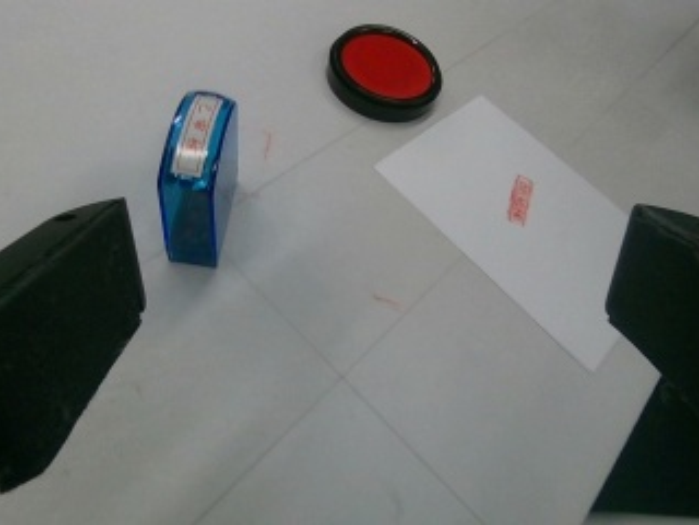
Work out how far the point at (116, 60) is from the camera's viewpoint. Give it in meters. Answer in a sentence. Along the camera's viewing axis, the point at (116, 60) is 0.249 m out.
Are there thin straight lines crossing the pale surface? Yes, thin straight lines cross the surface.
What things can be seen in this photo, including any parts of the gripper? Blue stamp, red ink pad, white paper, black gripper fingers
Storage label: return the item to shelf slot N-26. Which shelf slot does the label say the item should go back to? Slot N-26
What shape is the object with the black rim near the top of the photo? Round, like a disc
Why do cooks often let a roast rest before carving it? Resting helps the meat keep more of its juices when it is cut.
